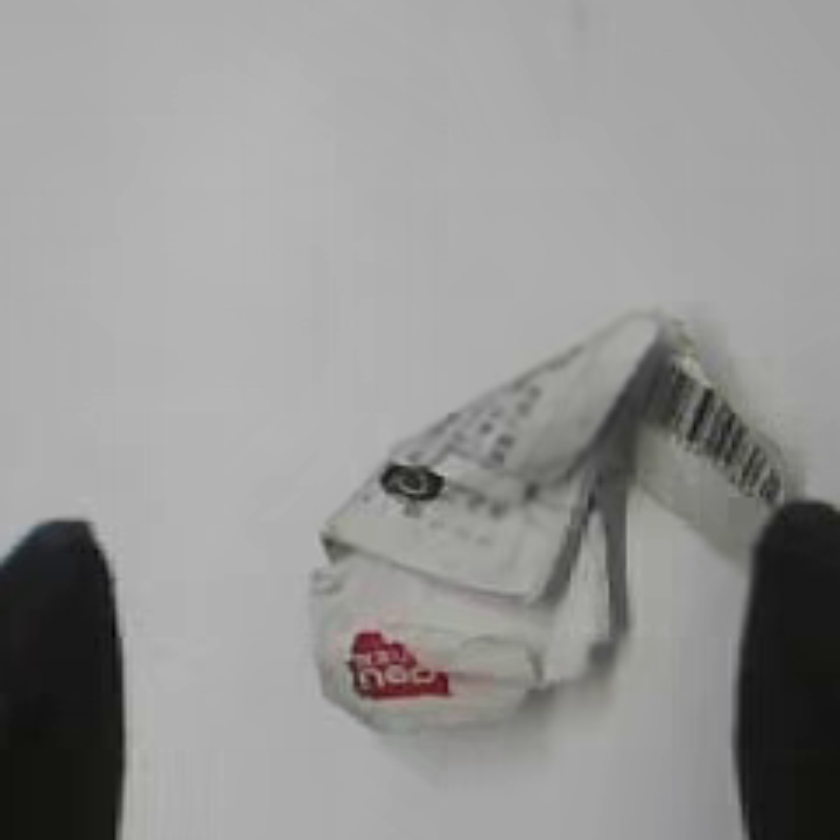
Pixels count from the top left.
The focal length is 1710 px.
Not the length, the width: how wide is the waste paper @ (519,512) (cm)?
4.7 centimetres
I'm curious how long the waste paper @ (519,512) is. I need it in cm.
7.7 centimetres
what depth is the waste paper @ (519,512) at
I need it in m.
0.266 metres
